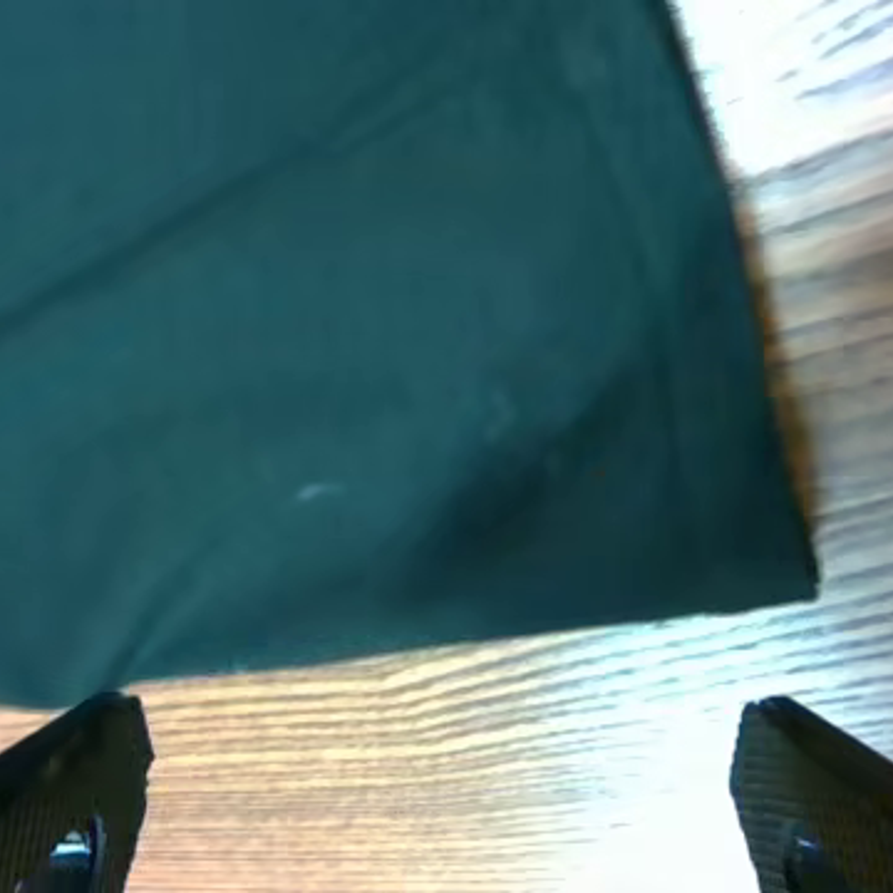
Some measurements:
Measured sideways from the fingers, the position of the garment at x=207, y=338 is 0.054 meters to the left.
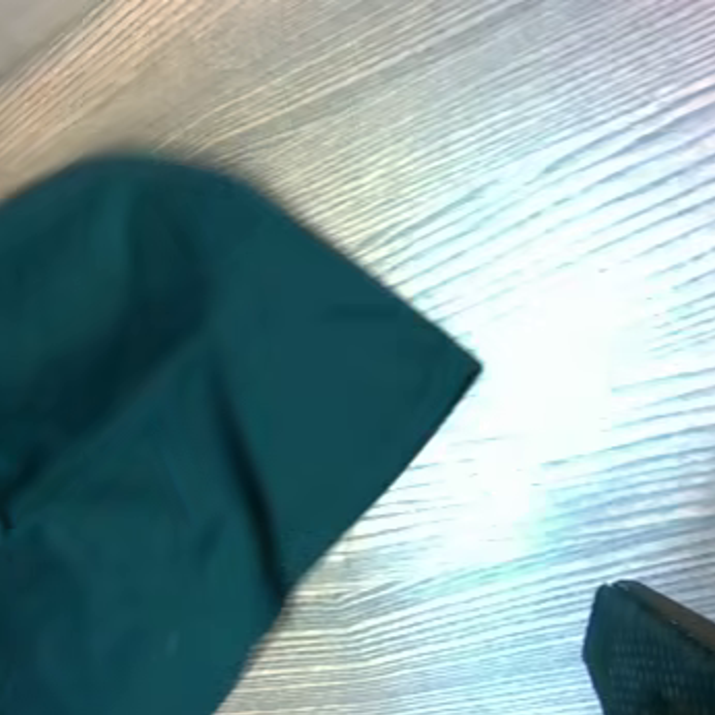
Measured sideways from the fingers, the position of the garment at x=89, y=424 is 0.133 meters to the left.
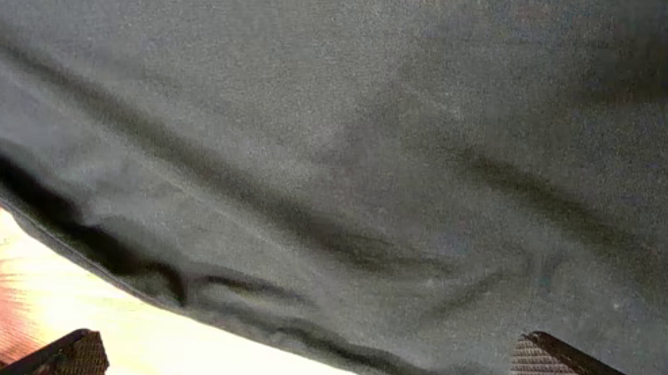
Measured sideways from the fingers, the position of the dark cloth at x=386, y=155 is 0.028 meters to the right.
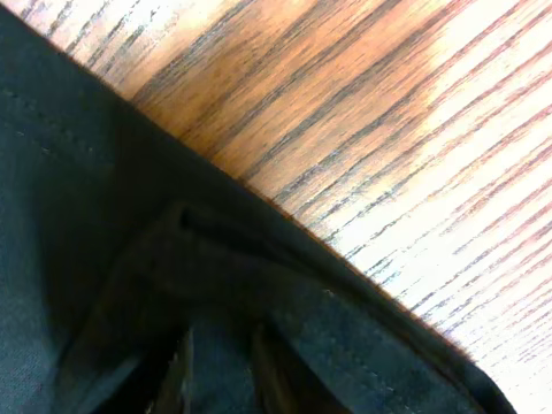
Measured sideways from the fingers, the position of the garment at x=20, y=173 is 0.043 meters to the left.
